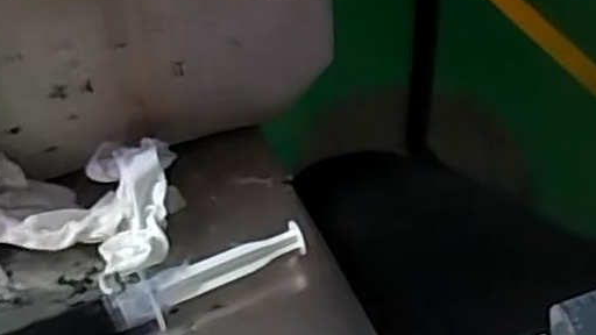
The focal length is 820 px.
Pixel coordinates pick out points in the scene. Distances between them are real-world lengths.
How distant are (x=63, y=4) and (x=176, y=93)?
0.232 ft

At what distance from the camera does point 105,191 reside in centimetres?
39.4

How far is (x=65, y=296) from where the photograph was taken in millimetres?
375

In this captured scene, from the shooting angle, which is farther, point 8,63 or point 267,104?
point 267,104

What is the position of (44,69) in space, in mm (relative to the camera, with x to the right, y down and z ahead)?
(-110, -43, 383)

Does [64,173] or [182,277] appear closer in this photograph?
[182,277]

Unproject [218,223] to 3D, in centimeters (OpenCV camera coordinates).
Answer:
(-3.8, 2.7, 40.3)

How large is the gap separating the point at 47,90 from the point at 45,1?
44 mm

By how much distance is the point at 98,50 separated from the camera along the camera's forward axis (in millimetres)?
387

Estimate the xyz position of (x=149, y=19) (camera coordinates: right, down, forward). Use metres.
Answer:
(-0.065, -0.066, 0.387)

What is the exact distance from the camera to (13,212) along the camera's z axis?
0.38 m

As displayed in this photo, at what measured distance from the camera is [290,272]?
1.284 feet

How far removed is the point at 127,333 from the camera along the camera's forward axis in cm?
35.4

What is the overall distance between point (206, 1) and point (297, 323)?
0.501 feet

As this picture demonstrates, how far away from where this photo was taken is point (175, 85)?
41.3cm

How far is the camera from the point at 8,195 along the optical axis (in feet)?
1.28

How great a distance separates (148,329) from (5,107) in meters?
0.12

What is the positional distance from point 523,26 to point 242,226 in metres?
1.26

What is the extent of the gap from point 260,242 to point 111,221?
6.8 centimetres

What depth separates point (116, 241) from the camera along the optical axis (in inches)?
14.81
